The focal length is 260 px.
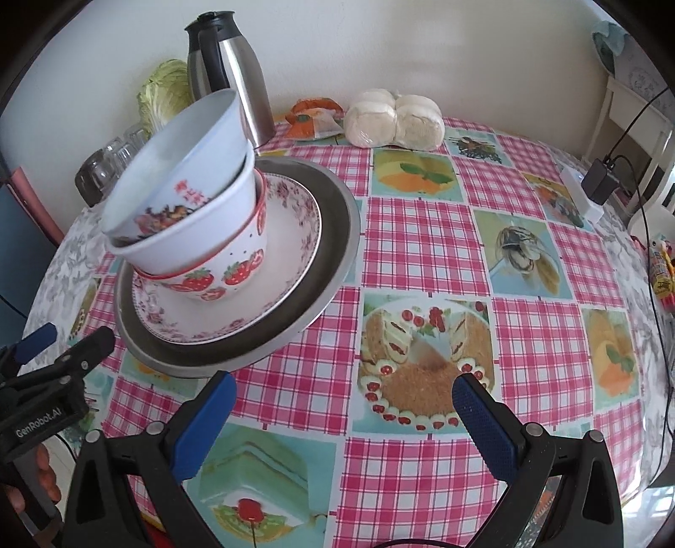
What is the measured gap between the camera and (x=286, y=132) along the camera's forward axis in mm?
402

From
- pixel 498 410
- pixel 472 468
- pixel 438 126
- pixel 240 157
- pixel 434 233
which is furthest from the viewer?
pixel 438 126

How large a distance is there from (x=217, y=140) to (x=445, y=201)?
26.4cm

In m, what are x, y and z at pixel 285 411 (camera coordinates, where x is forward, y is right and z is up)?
(0.180, -0.043, -0.087)

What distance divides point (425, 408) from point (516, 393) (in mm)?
83

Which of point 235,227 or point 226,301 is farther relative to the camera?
point 226,301

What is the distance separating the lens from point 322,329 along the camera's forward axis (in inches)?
8.31

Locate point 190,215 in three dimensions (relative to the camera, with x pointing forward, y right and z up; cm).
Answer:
(10.5, -7.3, 3.9)

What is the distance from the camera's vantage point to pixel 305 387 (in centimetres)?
18.9

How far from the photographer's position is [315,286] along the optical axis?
166mm

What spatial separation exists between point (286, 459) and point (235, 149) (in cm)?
20.3

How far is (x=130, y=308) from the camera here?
0.167 m

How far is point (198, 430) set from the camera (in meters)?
0.068

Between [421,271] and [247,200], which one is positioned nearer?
[247,200]

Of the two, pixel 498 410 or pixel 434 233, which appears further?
pixel 434 233

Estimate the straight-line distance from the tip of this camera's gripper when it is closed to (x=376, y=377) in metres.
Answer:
0.070

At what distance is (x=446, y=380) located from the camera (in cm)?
18.4

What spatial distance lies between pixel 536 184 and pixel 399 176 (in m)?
0.238

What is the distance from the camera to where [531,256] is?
234mm

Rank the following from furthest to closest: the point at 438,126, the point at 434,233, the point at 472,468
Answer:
the point at 438,126, the point at 434,233, the point at 472,468

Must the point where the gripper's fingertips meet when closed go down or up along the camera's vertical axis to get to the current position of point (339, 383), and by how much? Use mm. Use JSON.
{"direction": "down", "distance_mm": 29}

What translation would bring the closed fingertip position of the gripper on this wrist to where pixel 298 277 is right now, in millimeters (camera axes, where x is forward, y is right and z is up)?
(40, -30, 49)

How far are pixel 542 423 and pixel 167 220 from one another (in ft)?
0.978

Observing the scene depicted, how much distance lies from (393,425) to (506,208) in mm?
287

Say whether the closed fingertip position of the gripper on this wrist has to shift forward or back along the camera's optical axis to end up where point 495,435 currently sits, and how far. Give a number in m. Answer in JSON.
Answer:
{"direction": "back", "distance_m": 0.063}

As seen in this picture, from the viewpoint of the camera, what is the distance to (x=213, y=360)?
142 millimetres

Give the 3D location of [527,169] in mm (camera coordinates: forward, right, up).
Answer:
(322, 319, 220)
